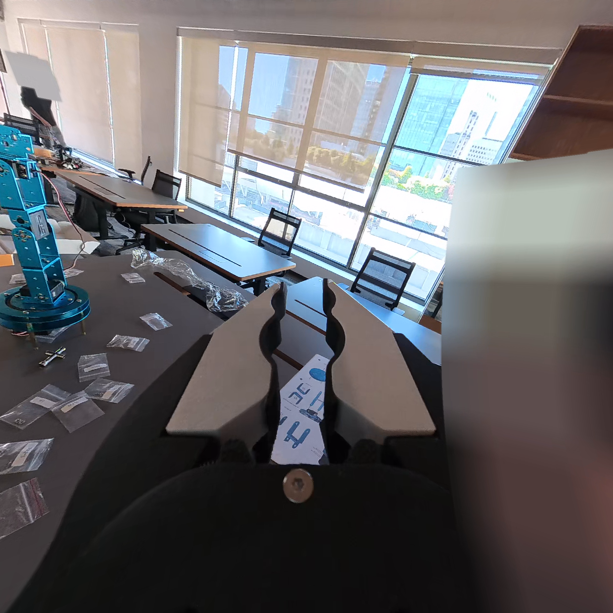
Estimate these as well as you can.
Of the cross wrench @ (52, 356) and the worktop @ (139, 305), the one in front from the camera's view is the cross wrench.
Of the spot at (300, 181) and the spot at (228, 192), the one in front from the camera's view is the spot at (300, 181).
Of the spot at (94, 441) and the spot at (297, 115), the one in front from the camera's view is the spot at (94, 441).
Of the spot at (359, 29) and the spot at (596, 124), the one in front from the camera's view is the spot at (596, 124).
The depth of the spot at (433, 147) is 290 cm.
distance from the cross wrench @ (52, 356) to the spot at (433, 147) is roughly 362 cm
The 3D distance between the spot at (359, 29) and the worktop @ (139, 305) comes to 368 cm.
